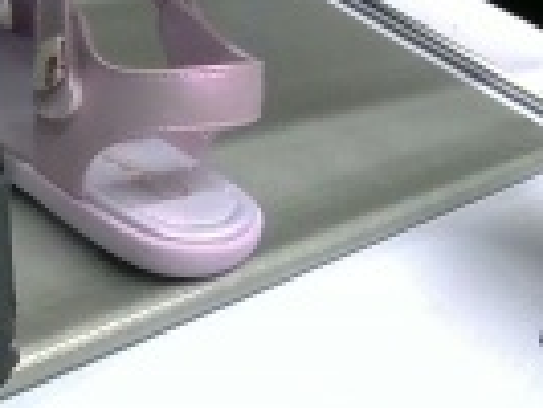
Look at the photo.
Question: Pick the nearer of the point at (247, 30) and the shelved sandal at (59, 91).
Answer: the shelved sandal at (59, 91)

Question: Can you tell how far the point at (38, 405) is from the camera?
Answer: 8.5 inches

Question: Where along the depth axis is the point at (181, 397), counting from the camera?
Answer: 9.1 inches

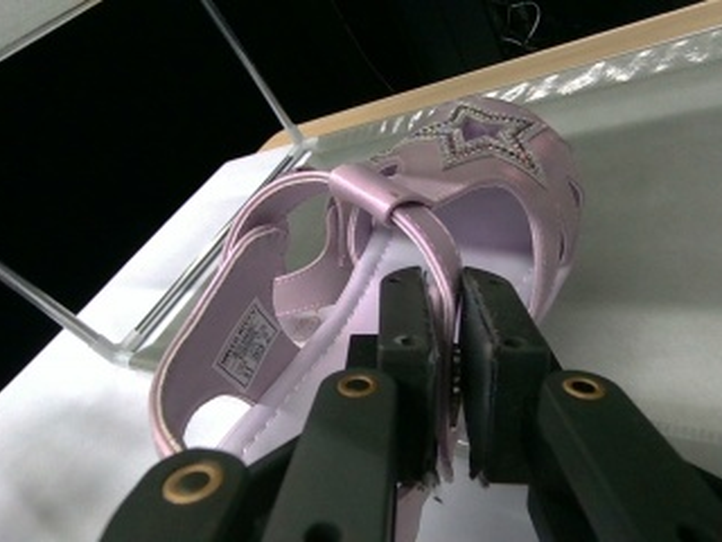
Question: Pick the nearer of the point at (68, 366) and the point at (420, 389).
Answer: the point at (420, 389)

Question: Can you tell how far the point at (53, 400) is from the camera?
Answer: 15.6 inches

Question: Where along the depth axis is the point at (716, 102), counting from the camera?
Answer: 8.8 inches

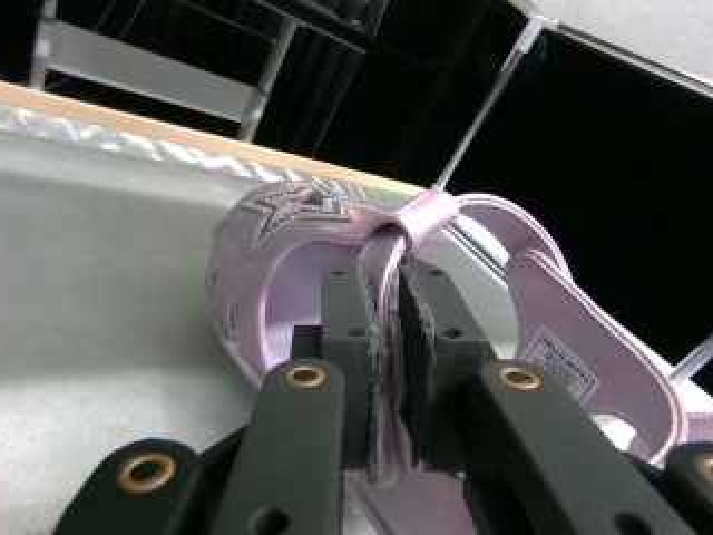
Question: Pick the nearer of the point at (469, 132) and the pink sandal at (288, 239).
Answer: the pink sandal at (288, 239)

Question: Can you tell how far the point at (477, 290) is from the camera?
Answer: 14.7 inches

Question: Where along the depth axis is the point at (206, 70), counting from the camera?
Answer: 72.7 inches

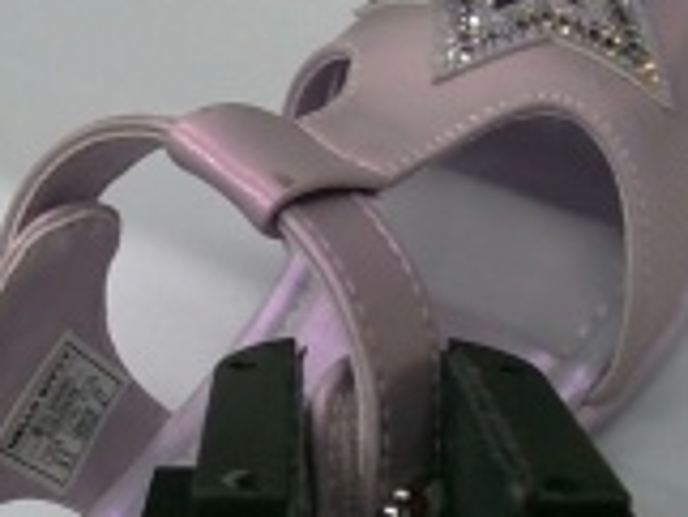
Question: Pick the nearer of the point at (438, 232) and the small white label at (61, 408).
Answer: the small white label at (61, 408)

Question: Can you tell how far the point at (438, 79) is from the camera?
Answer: 4.5 inches

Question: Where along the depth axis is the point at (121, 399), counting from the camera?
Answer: 5.0 inches

